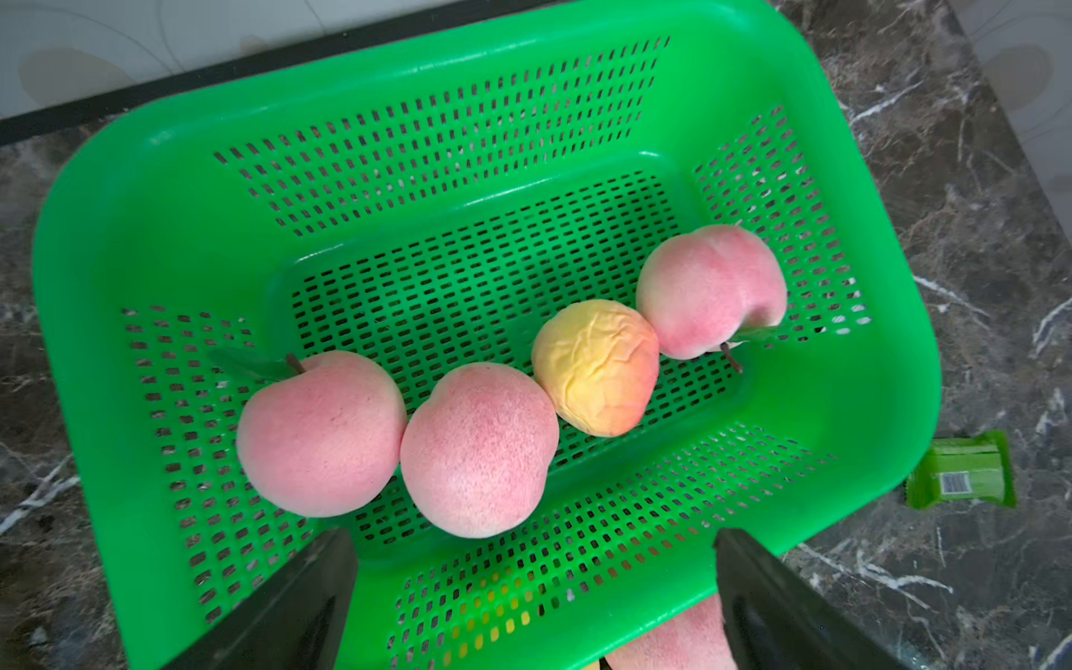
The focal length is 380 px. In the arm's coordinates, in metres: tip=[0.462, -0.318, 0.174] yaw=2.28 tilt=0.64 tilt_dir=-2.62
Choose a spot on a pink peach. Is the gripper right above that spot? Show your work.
Pink peach: pixel (479, 450)
Spot straight below the gripper: (508, 478)
Error right in the image ≈ -0.014 m
Error up in the image ≈ 0.013 m
Image right, in the arm's axes = (cos(yaw), sin(yaw)) = (cos(2.28), sin(2.28)) = (-0.651, 0.759)
Image up, in the arm's axes = (-sin(yaw), cos(yaw)) = (-0.759, -0.651)
Move = error right · image right + error up · image up = -0.014 · (-0.651, 0.759) + 0.013 · (-0.759, -0.651) = (-0.001, -0.019) m
New position = tip + move = (0.462, -0.318) + (-0.001, -0.019) = (0.461, -0.337) m
Length of the move = √((-0.001)² + (-0.019)²) = 0.019 m
Lined up (within 0.02 m)? 0.019 < 0.02, so yes
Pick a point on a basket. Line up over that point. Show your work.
Basket: pixel (870, 377)
Spot straight below the gripper: (508, 478)
Error right in the image ≈ 0.201 m
Error up in the image ≈ 0.045 m
Image right, in the arm's axes = (cos(yaw), sin(yaw)) = (cos(2.28), sin(2.28)) = (-0.651, 0.759)
Image up, in the arm's axes = (-sin(yaw), cos(yaw)) = (-0.759, -0.651)
Move = error right · image right + error up · image up = 0.201 · (-0.651, 0.759) + 0.045 · (-0.759, -0.651) = (-0.165, 0.123) m
New position = tip + move = (0.462, -0.318) + (-0.165, 0.123) = (0.297, -0.195) m
Length of the move = √((-0.165)² + 0.123²) = 0.206 m
Lined up to begin with (within 0.02 m)? 0.206 ≥ 0.02, so no
